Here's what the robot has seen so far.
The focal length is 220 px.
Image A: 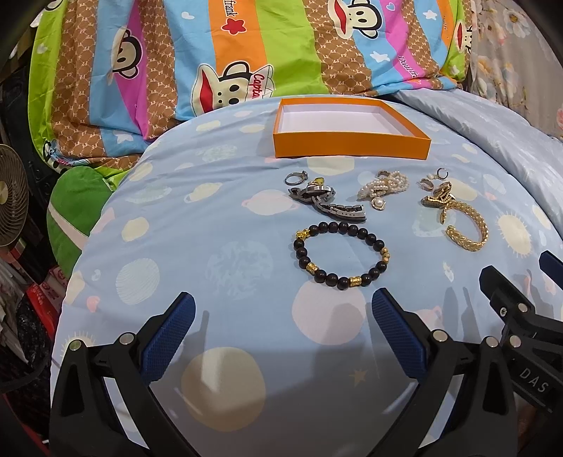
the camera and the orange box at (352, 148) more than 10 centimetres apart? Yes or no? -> Yes.
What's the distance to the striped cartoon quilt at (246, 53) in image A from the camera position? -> ~41.6 centimetres.
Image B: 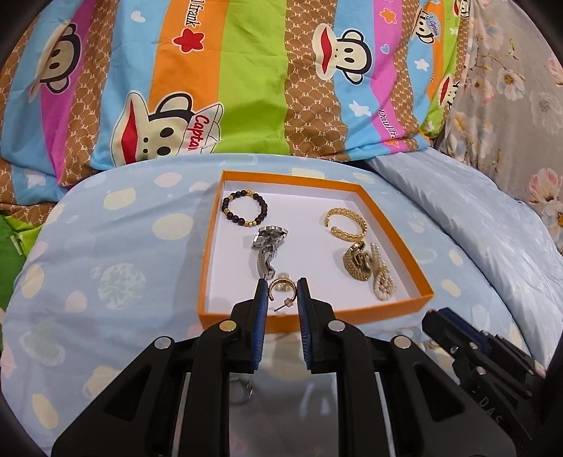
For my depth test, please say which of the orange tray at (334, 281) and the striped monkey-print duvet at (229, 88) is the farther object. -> The striped monkey-print duvet.
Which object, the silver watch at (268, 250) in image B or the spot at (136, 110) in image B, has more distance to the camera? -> The spot at (136, 110) in image B.
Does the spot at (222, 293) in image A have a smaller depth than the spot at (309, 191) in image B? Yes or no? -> Yes.
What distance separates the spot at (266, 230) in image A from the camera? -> ~17.7 centimetres.
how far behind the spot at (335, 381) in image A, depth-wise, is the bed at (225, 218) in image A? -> ~9.5 centimetres.
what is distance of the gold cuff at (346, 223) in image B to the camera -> ~28.0 centimetres.
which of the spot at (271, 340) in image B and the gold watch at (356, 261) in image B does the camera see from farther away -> The gold watch at (356, 261) in image B.
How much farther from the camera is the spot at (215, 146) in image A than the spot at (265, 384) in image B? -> 18.4 centimetres.
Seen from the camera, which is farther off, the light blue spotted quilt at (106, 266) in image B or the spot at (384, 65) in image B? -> The spot at (384, 65) in image B.
